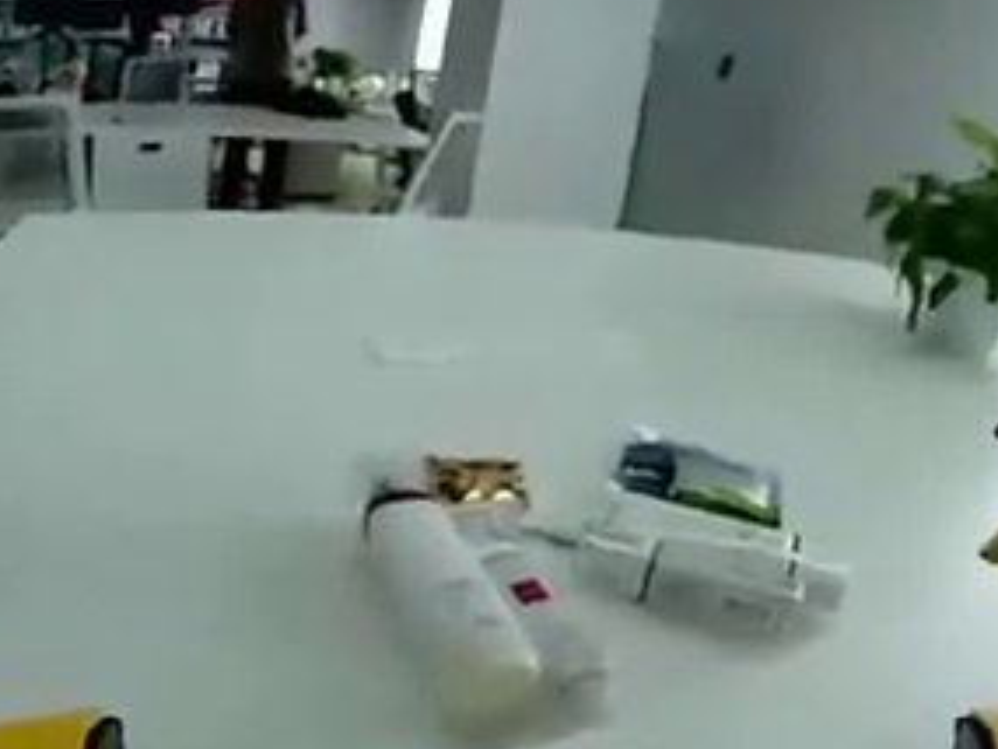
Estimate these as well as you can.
Planning a pinch grasp: is the frosted white bottle located at (481, 663) narrower than the 3 cm finger gap?
a. No
b. Yes
a
